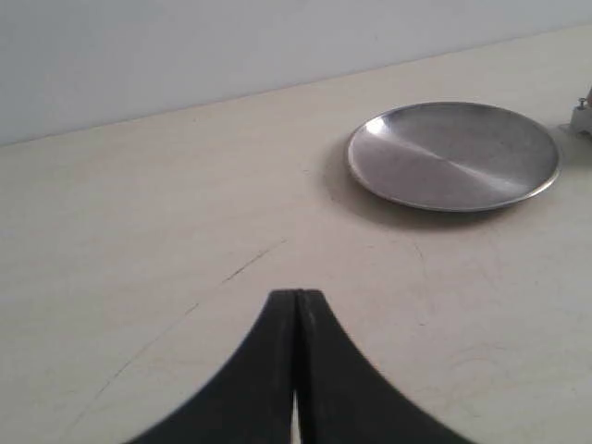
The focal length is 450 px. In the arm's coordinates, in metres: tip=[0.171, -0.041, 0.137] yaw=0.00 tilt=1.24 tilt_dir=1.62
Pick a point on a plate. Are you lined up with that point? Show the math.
Plate: at (453, 147)
Going straight down, the gripper lands: below the picture
Offset right in the picture ≈ 0.140 m
Offset up in the picture ≈ 0.332 m
Picture right, in the arm's axes = (cos(yaw), sin(yaw)) = (cos(0.00), sin(0.00)) = (1.000, 0.000)
Picture up, in the arm's axes = (-sin(yaw), cos(yaw)) = (0.000, 1.000)
Move = offset right · picture right + offset up · picture up = 0.140 · (1.000, 0.000) + 0.332 · (0.000, 1.000) = (0.140, 0.332) m
Target = tip + move = (0.171, -0.041) + (0.140, 0.332) = (0.311, 0.291) m
Distance to move = √(0.140² + 0.332²) = 0.360 m
Lined up (within 0.02 m)? 0.360 ≥ 0.02, so no
